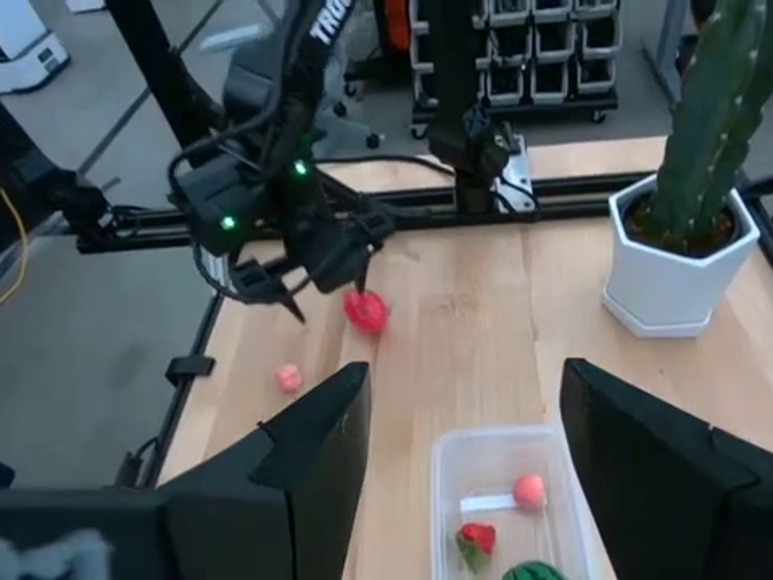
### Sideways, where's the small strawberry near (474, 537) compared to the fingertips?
1.7 in to the right

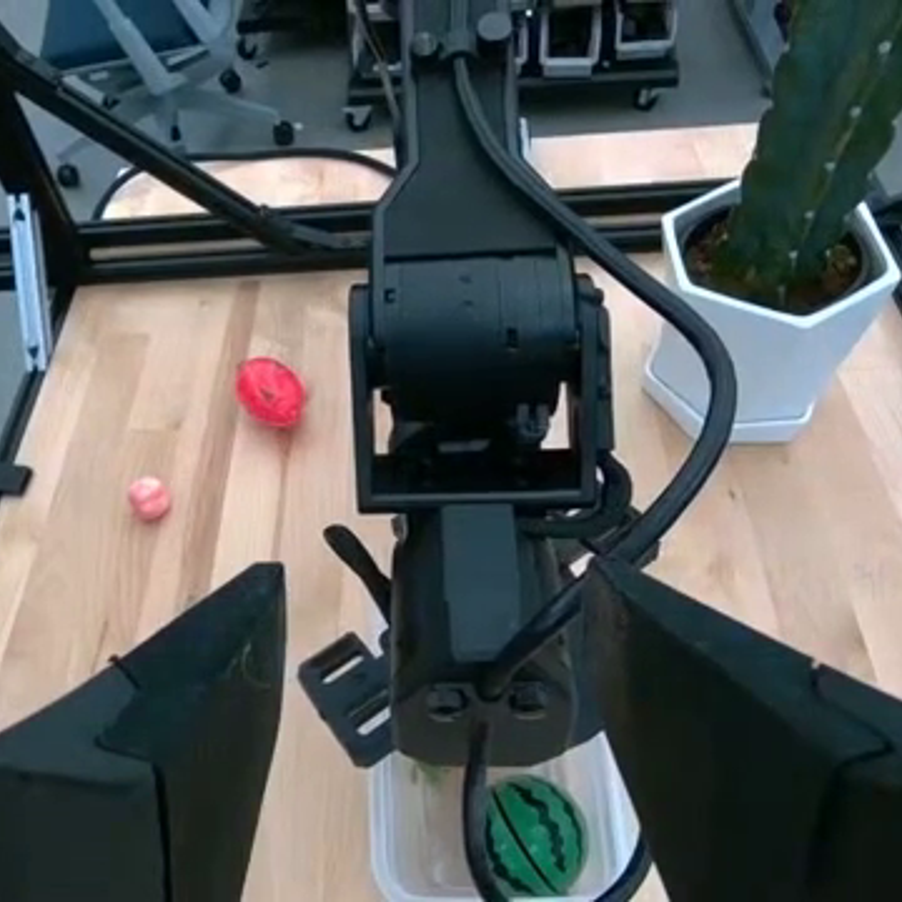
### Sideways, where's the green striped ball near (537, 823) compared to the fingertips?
3.3 in to the right

